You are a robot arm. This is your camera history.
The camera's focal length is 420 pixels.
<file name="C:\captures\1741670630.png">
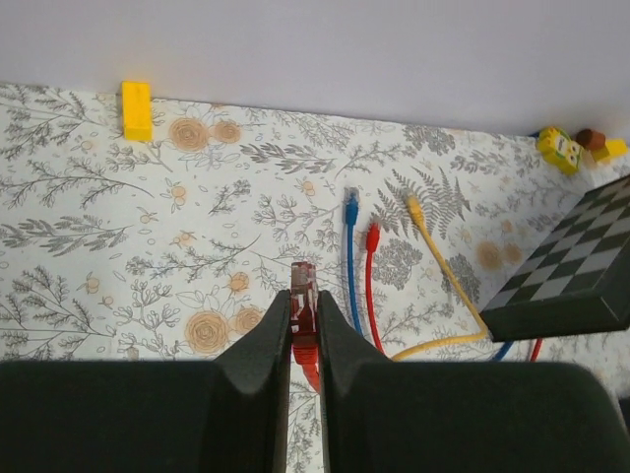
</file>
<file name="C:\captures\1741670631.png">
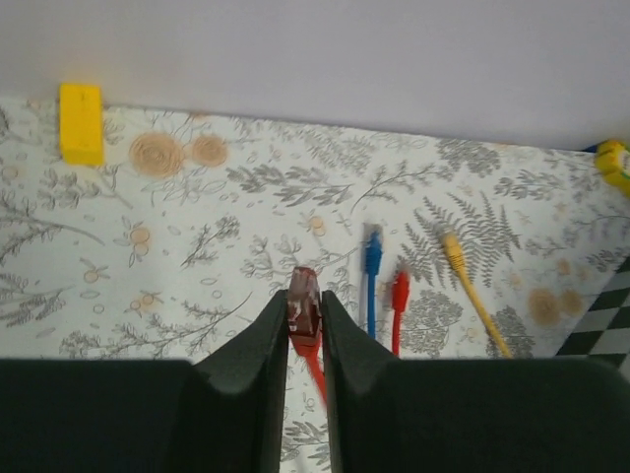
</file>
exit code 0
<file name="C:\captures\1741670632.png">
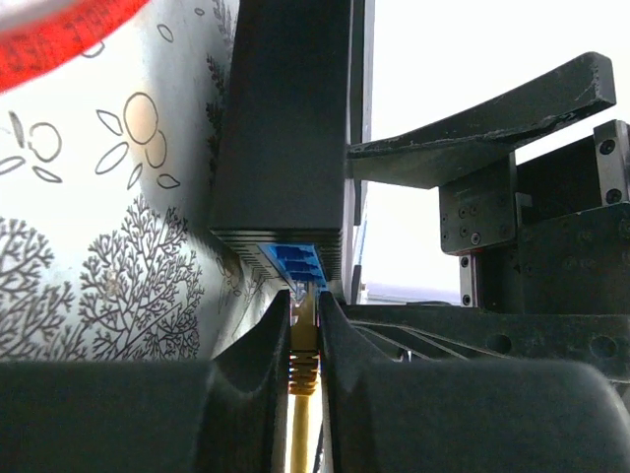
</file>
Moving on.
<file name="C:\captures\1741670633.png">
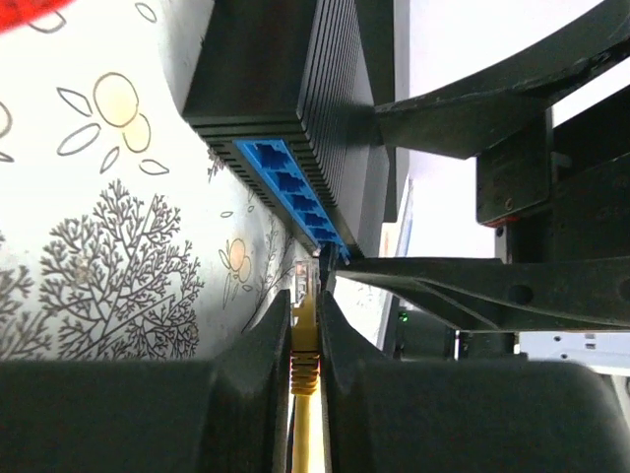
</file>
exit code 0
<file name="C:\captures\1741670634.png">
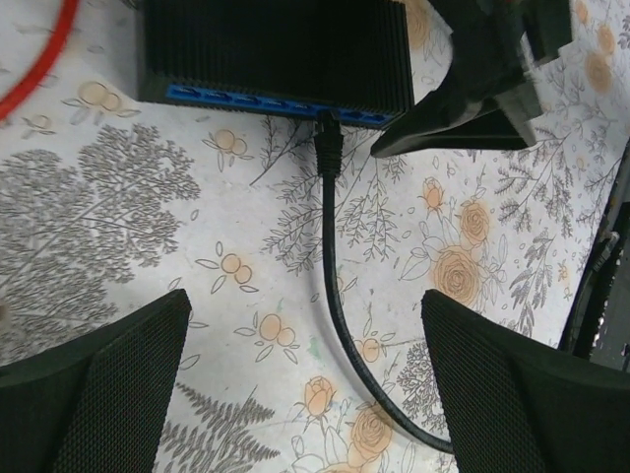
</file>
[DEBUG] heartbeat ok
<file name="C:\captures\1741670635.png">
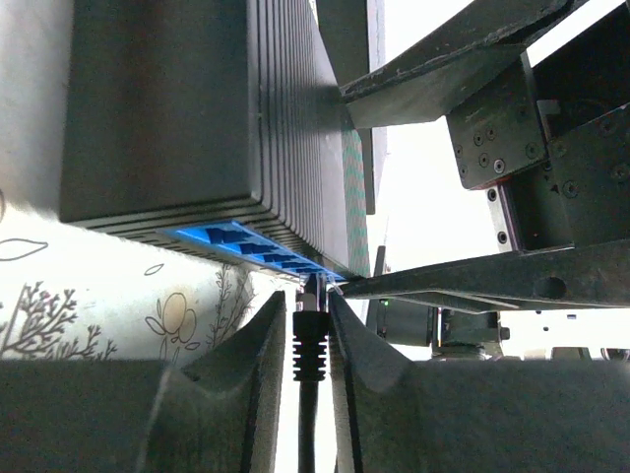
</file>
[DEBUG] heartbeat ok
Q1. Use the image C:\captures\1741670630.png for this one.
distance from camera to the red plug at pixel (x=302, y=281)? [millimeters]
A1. Roughly 137mm.

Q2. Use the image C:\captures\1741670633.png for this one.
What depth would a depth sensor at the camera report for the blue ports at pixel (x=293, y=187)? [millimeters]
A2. Roughly 124mm.

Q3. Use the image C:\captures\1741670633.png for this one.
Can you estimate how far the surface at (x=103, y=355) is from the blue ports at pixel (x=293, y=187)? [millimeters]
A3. Roughly 68mm.

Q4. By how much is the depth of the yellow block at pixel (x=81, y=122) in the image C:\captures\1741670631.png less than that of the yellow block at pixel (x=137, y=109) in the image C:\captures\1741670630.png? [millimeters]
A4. 116mm.

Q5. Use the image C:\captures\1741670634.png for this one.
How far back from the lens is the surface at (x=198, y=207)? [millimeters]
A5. Roughly 199mm.

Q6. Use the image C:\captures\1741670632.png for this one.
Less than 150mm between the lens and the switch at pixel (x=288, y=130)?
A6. Yep.

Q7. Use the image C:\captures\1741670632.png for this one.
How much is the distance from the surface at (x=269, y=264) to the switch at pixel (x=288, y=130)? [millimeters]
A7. Roughly 47mm.

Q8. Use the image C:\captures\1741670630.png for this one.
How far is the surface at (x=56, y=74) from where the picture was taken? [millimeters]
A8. Roughly 388mm.

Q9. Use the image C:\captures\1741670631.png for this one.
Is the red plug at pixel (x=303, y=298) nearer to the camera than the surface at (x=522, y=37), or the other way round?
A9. The red plug at pixel (x=303, y=298).

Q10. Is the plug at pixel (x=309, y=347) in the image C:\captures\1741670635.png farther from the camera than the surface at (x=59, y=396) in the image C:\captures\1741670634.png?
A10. Yep.

